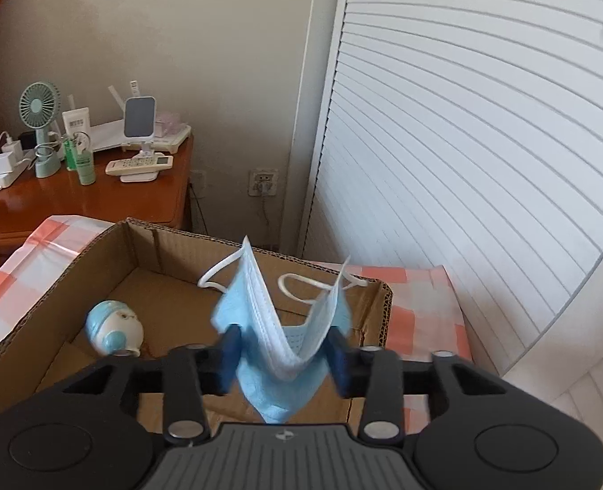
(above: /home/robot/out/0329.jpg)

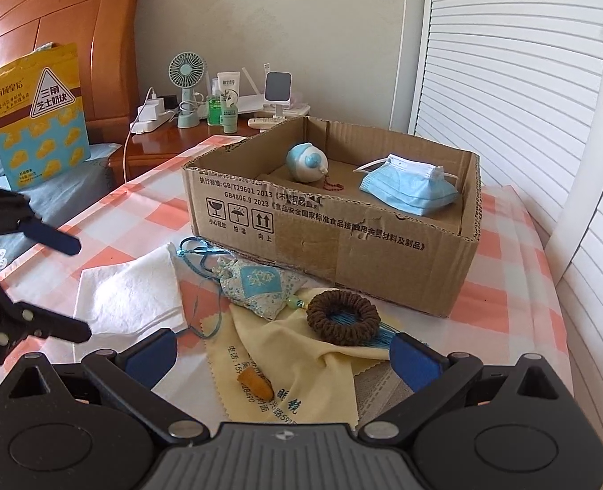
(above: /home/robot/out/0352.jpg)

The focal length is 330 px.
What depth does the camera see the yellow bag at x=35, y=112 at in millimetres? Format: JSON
{"value_mm": 532}

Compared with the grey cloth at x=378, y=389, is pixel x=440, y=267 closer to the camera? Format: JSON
{"value": false}

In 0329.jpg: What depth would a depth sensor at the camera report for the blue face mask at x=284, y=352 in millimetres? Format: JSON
{"value_mm": 120}

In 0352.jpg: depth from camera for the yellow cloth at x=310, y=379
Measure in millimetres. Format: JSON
{"value_mm": 184}

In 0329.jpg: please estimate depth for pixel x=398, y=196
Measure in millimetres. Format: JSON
{"value_mm": 505}

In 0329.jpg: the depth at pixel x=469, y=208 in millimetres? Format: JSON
{"value_mm": 350}

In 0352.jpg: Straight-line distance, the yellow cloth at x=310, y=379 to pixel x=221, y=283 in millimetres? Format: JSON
{"value_mm": 106}

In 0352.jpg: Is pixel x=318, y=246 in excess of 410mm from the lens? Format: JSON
{"value": false}

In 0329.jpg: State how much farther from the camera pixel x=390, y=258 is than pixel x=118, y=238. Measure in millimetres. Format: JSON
{"value_mm": 258}

